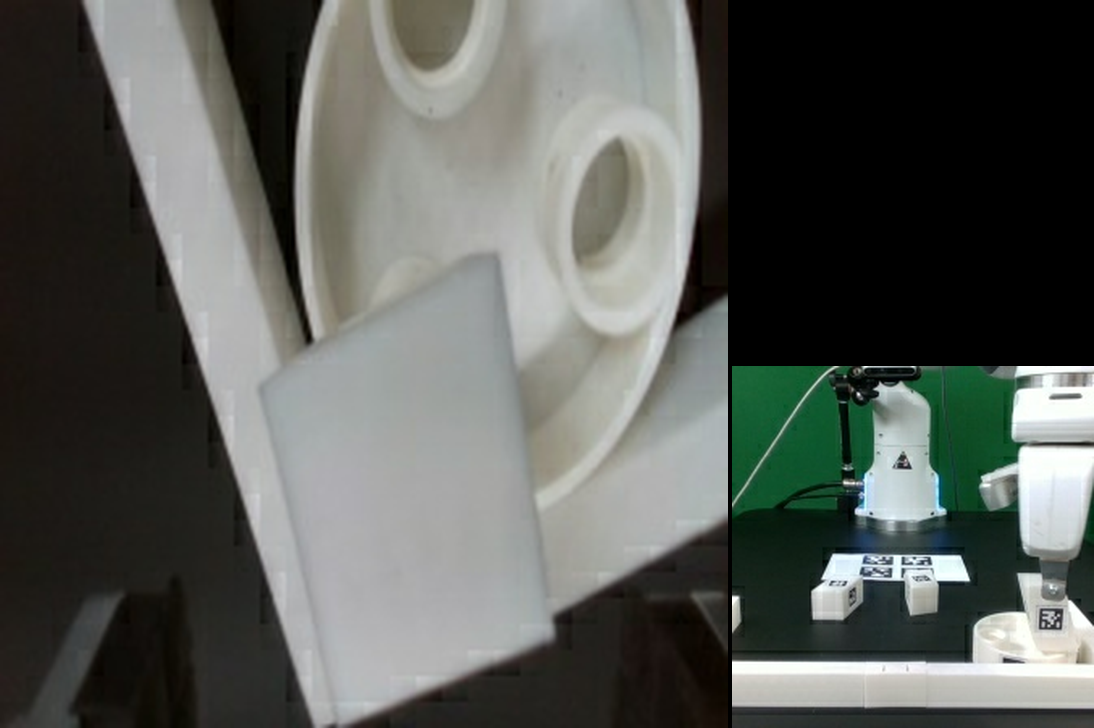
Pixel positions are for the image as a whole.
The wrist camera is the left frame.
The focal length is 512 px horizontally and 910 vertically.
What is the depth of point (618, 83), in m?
0.141
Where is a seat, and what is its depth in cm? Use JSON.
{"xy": [489, 164], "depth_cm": 14.9}
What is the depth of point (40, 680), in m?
0.200
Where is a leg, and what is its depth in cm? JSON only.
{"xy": [408, 505], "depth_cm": 7.7}
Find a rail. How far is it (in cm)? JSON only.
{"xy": [202, 229], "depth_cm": 13.2}
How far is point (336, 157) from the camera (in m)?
0.148
